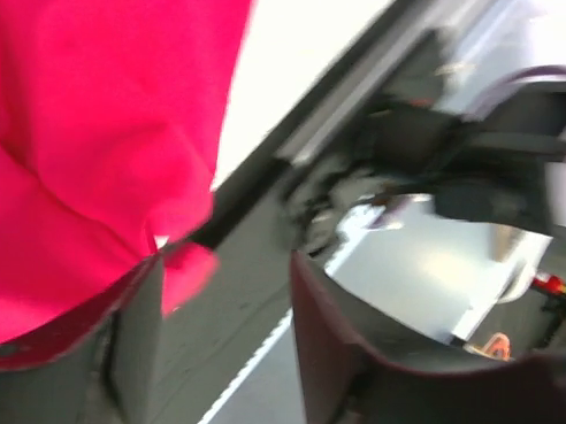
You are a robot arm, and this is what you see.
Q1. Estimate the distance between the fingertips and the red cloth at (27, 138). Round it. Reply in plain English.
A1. Measured from the fingertips, the red cloth at (27, 138) is 11cm away.

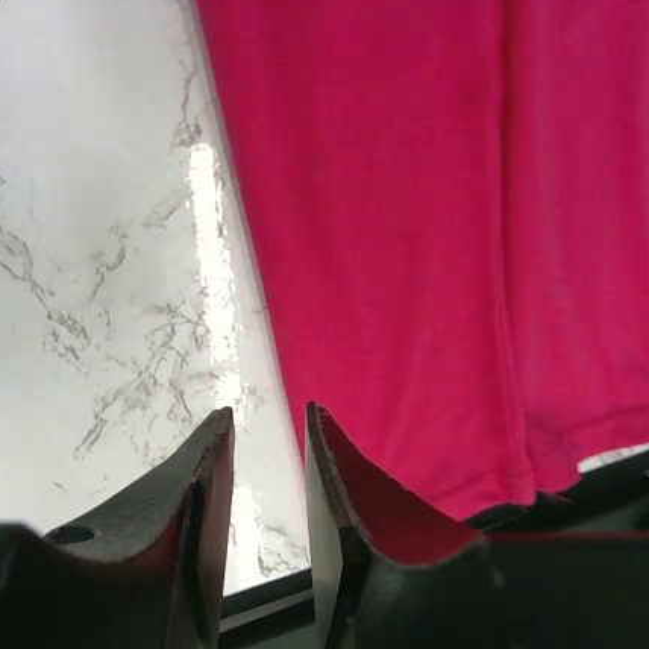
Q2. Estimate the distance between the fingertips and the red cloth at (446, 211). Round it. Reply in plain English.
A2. Measured from the fingertips, the red cloth at (446, 211) is 14cm away.

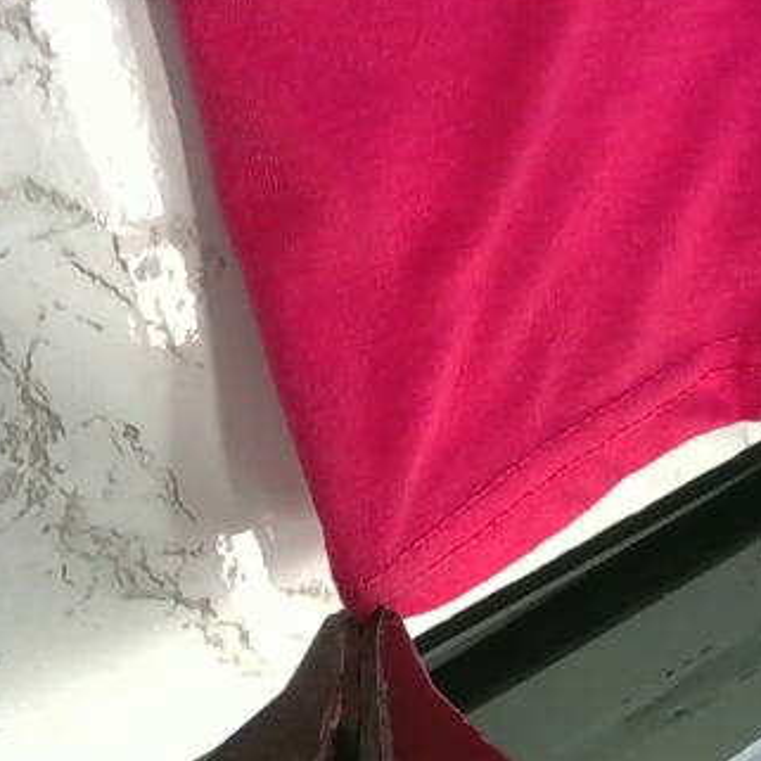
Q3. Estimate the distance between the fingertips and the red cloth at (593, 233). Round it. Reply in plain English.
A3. Measured from the fingertips, the red cloth at (593, 233) is 8cm away.

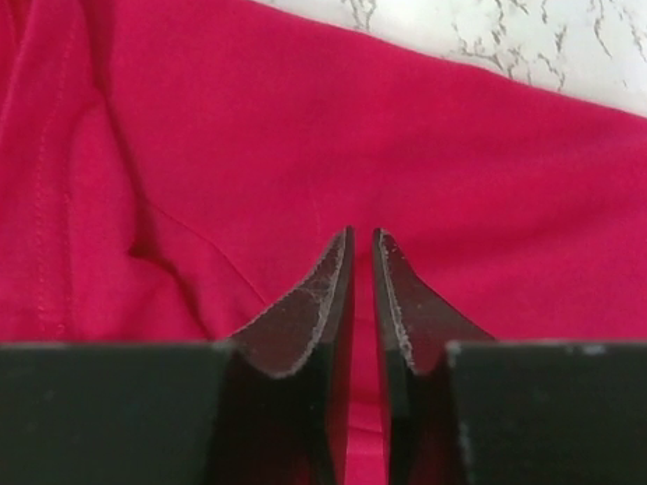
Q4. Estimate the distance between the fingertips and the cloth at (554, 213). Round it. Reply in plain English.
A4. Measured from the fingertips, the cloth at (554, 213) is 8cm away.

